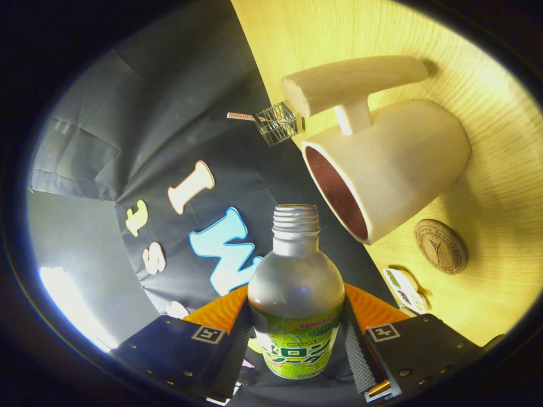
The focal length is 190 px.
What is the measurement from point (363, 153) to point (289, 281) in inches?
3.37

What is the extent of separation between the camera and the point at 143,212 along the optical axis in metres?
0.84

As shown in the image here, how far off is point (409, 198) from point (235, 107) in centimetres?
85.4

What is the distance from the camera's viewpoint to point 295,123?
41.7 cm

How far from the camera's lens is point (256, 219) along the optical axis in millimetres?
684

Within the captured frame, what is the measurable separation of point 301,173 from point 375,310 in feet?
2.04

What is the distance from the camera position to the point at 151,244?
0.81m

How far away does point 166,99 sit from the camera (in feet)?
2.06

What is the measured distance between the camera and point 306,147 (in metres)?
0.12

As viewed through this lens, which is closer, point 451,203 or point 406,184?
point 406,184

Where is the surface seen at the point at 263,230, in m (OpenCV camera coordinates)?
(-0.031, 0.114, 0.670)

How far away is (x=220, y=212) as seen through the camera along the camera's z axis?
0.73m

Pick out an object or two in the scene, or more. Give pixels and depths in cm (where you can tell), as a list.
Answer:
- bottle (296, 288): 9.0 cm
- round cork coaster (440, 246): 14.4 cm
- cream cup (393, 164): 7.4 cm
- wooden table (495, 169)
- small wire holder (276, 122)

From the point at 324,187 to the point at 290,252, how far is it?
7.1cm

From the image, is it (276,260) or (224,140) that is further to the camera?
(224,140)

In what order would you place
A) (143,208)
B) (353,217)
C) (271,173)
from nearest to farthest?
(353,217) → (271,173) → (143,208)

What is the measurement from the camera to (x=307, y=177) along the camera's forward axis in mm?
658

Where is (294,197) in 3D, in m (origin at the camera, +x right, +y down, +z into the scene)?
(0.083, -0.025, 0.658)
